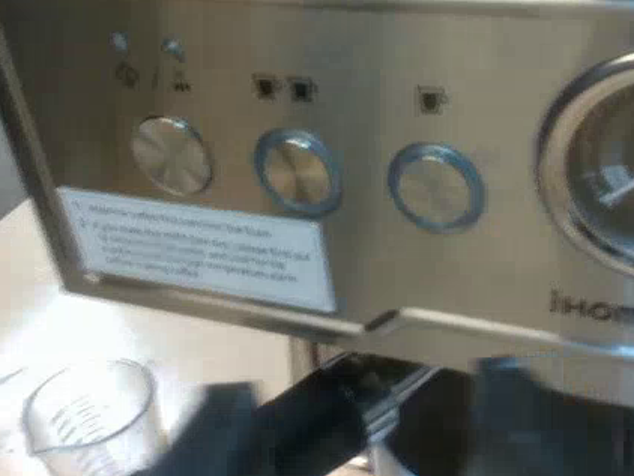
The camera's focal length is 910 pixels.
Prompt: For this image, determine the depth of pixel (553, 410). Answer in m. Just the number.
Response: 0.114

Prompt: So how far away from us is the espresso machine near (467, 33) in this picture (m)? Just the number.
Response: 0.159

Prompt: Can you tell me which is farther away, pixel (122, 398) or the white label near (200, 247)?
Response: pixel (122, 398)

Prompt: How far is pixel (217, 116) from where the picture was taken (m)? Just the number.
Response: 0.192

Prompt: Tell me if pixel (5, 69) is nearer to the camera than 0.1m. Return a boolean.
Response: False

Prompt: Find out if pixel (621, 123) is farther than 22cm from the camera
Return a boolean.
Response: False

